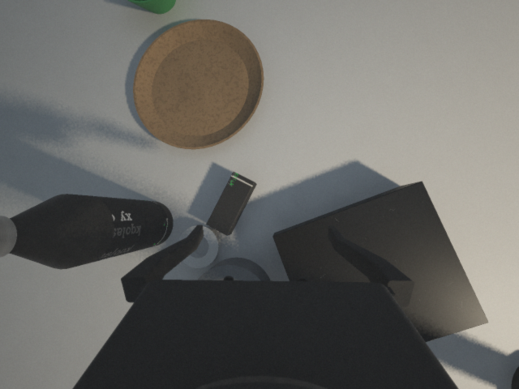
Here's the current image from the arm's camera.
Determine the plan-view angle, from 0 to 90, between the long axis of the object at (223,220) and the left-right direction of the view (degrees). 63
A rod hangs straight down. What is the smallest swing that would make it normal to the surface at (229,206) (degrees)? 0
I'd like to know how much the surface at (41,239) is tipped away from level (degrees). 61
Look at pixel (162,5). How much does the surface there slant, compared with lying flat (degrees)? 61
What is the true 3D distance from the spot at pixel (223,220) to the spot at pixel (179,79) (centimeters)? 23.6
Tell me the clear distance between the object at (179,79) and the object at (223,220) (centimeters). 4.9
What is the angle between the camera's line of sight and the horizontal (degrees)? 82
